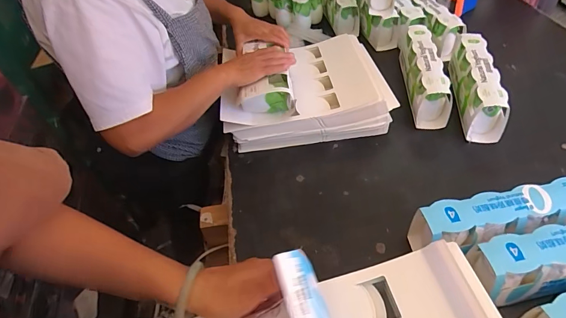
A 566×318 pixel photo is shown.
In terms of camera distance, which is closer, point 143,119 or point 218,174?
point 143,119

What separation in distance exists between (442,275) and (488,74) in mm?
480

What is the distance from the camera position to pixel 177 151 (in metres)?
0.753

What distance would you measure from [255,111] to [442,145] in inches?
15.49

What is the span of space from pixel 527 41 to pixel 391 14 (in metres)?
0.388

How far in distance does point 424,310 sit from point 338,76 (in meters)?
0.512

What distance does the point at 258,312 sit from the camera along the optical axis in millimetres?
381

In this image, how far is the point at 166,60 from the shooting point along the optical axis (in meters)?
0.622

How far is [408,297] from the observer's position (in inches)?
15.72

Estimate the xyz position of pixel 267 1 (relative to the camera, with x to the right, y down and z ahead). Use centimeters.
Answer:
(-4.6, -48.2, 105.9)

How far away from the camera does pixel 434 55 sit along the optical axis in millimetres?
739

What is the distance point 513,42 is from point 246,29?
727 mm

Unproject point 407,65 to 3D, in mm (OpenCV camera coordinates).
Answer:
(296, -223, 808)

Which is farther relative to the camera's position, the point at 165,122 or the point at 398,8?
the point at 398,8

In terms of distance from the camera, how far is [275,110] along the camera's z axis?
692mm

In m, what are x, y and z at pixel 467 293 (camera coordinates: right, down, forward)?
(0.203, 0.147, 0.378)

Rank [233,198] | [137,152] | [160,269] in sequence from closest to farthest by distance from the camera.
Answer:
1. [160,269]
2. [137,152]
3. [233,198]

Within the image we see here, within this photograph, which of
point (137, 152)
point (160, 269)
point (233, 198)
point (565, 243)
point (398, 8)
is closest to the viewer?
point (160, 269)

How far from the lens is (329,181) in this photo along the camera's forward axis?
2.157ft

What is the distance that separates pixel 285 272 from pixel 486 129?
57.4 centimetres

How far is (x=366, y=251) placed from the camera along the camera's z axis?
56.8cm

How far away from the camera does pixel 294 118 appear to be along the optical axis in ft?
2.272
